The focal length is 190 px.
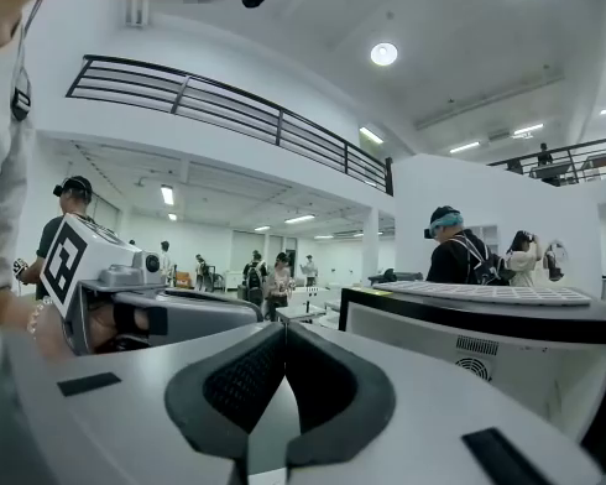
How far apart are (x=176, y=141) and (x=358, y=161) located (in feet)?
11.676

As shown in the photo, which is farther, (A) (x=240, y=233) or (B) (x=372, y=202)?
(A) (x=240, y=233)

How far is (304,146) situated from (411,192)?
102.45 inches

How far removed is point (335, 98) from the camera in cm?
370.0

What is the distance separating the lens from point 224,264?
695.4cm

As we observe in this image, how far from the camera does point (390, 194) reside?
428.3 cm

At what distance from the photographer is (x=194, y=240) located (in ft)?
20.438

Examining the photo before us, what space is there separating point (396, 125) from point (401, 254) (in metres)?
3.975

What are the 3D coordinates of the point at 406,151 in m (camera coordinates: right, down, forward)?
(3.619, -3.071, 5.715)

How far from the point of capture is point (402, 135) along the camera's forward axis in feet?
16.751

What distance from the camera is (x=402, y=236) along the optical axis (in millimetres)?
3954

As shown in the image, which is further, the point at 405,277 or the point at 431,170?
the point at 431,170

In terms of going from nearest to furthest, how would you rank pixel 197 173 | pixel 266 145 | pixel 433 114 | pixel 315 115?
pixel 266 145, pixel 197 173, pixel 315 115, pixel 433 114

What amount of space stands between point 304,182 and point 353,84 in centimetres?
338.5

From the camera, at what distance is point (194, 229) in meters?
6.215

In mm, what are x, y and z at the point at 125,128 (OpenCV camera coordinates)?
(-1933, -1250, 1327)

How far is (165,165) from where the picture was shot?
2.493m

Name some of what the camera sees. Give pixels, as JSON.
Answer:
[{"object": "fridge", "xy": [482, 334]}]
